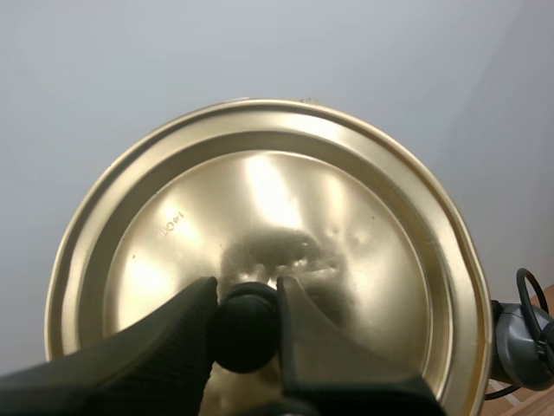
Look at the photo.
Along the camera's optical axis, how much farther is pixel (16, 111) than the lid at pixel (329, 216) in centimetres? Return JSON. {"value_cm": 19.5}
How far back from the lens is pixel (292, 223) in centimetres? Return JSON. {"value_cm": 14.5}
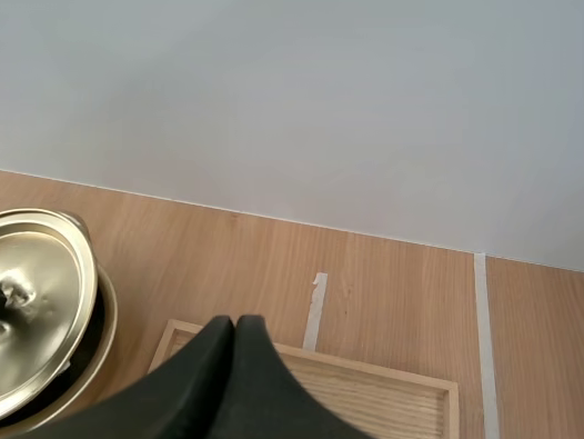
How far back from the lens is pixel (199, 376) in centimetres? Return JSON. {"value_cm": 7.8}
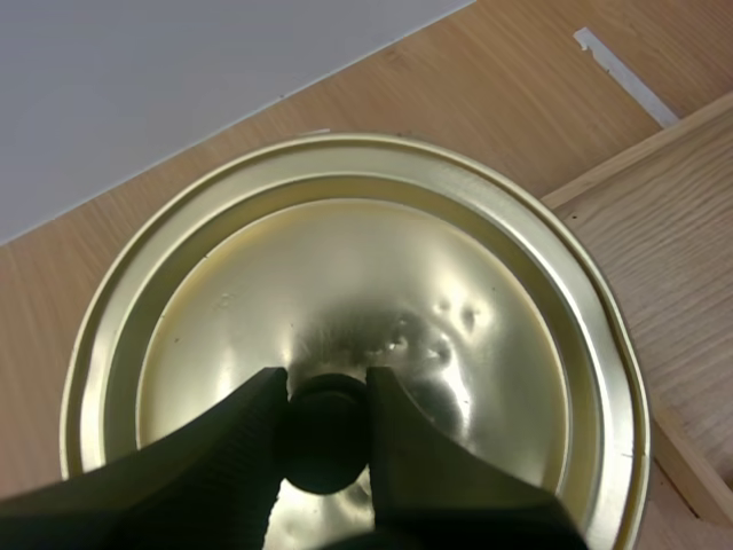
How far back from the lens is the lid at pixel (368, 298) in centimetres? Return JSON. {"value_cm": 14.1}
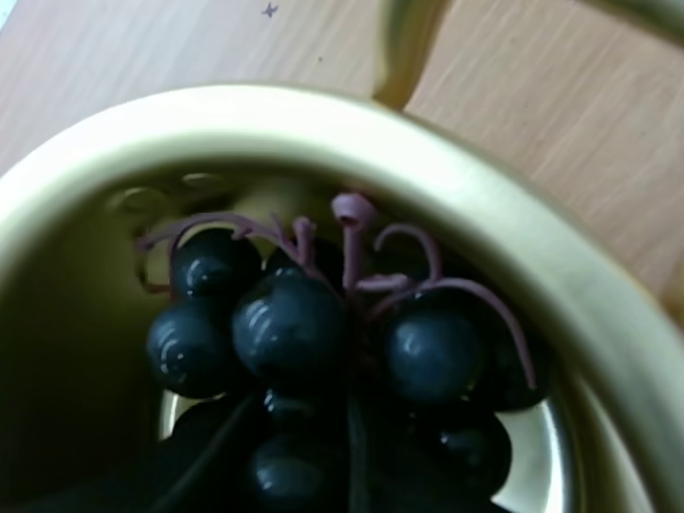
How far back from the lens is pixel (288, 93) in centimetres? Return JSON. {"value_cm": 7.5}
